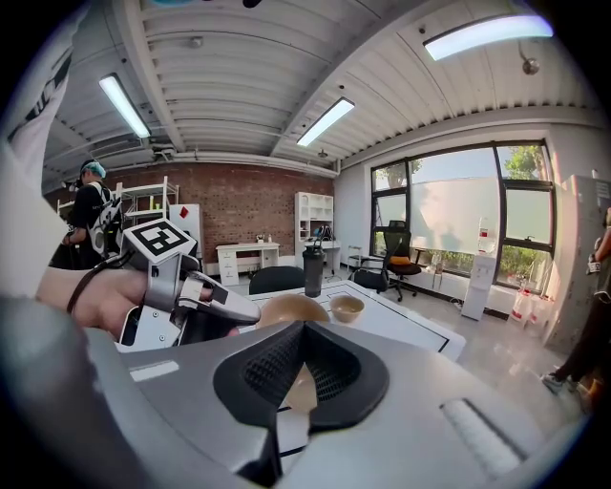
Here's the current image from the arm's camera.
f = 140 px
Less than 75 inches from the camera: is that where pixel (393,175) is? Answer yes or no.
no

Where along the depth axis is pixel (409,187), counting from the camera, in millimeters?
Close to 2365 millimeters.

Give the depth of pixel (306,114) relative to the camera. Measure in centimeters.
Pixel (306,114) sits about 177.4 centimeters away.

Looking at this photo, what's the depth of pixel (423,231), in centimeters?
Looks like 224.0 centimeters.

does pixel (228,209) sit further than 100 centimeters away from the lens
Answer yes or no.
yes

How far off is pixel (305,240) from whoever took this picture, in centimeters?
333.2 centimeters, roughly.

